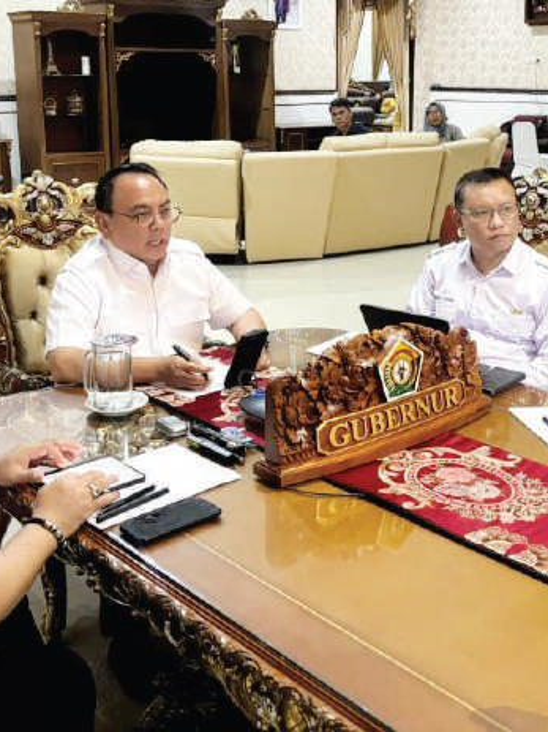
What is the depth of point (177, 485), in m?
1.768
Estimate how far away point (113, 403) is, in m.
2.103
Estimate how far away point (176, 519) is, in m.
1.552
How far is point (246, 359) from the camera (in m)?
2.285
